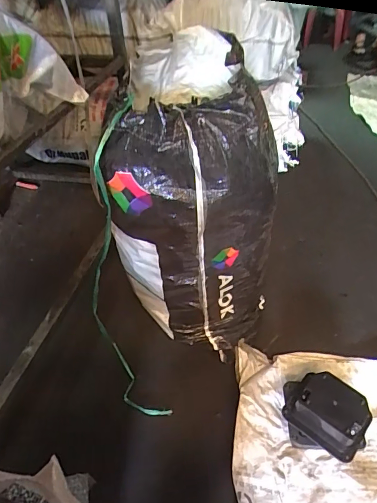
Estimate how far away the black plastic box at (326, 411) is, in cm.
77.8
